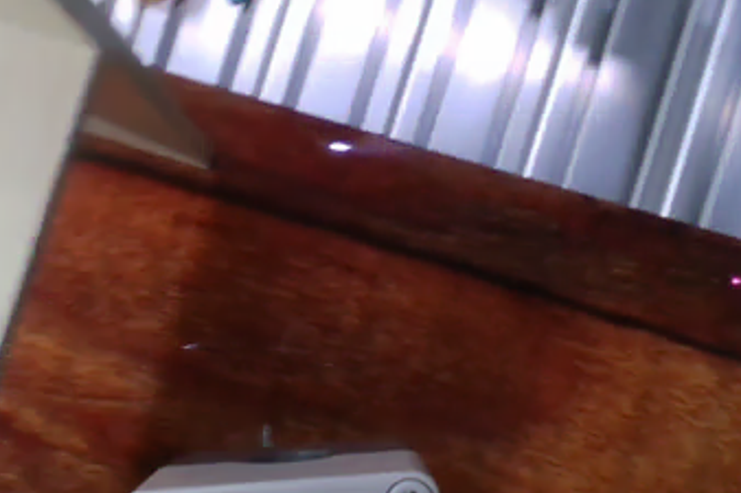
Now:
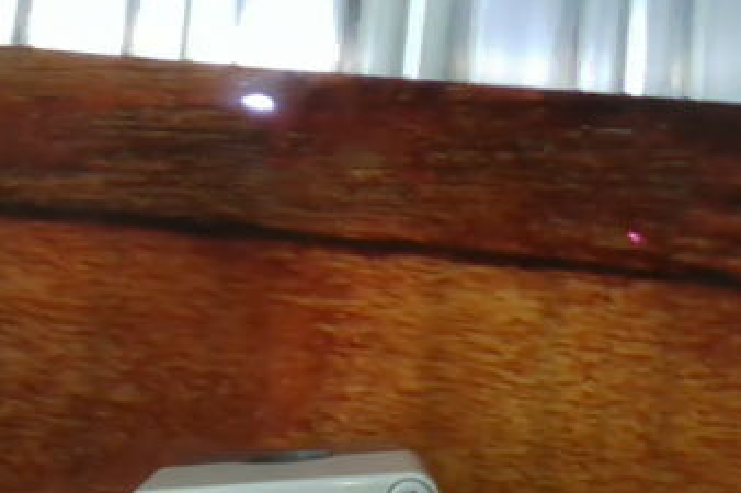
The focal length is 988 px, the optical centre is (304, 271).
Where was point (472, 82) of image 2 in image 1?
[704, 226]
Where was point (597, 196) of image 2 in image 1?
out of view
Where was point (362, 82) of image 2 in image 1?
[633, 213]
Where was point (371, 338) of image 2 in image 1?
[607, 376]
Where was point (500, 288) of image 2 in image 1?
[695, 363]
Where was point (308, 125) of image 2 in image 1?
[592, 233]
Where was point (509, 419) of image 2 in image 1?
[684, 446]
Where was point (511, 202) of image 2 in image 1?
[713, 310]
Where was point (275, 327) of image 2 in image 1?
[548, 356]
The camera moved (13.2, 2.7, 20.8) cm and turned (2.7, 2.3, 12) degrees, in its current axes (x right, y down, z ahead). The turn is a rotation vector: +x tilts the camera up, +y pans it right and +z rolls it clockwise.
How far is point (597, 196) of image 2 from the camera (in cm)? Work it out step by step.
In image 1: out of view, so can't triangulate
Estimated depth ≈ 34.8 cm
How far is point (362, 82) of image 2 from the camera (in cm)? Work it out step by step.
In image 1: (633, 213)
Lens distortion: small
With the camera's turn undone = (633, 213) rotated by (-2.7, -2.3, -12) degrees = (575, 198)
Disparity in x = 575 − 362 = 213 px
Pixels from centre = 575 − 304 = 271 px
Depth = (focal length × move right − pixels from centre × move ahead) ÷ disparity = (988 × 13.2 − 271 × 20.8) ÷ 213 = (13041.6 − 5636.8) ÷ 213 = 7404.8 ÷ 213 = 34.8 cm
